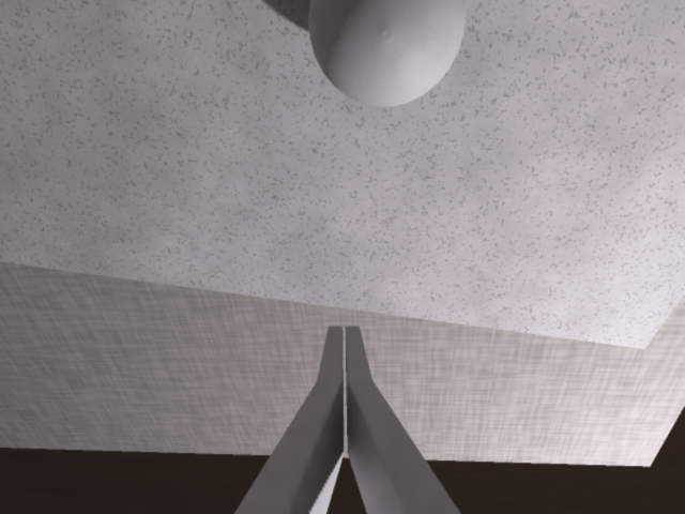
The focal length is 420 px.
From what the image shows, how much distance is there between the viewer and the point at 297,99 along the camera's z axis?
0.24 metres

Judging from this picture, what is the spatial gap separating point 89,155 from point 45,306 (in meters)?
0.16

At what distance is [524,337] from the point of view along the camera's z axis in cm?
32.4

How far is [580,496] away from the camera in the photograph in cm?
161.5

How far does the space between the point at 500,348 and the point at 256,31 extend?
0.911 ft

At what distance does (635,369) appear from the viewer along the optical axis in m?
0.33

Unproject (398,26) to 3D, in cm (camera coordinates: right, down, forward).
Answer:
(2.1, -8.4, 15.4)

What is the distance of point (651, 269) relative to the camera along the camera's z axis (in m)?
0.28

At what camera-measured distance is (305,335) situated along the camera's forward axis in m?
0.34

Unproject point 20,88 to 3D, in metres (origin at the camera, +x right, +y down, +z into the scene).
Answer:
(-0.187, -0.098, 0.245)

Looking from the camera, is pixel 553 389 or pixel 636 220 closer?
pixel 636 220

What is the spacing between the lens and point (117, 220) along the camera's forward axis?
291 millimetres

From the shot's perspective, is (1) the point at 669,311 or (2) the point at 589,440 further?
(2) the point at 589,440

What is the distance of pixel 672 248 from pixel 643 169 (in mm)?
64

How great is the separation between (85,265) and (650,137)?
0.38 meters

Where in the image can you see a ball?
[385, 46]

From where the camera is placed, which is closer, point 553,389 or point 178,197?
point 178,197

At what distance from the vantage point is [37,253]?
0.31 meters
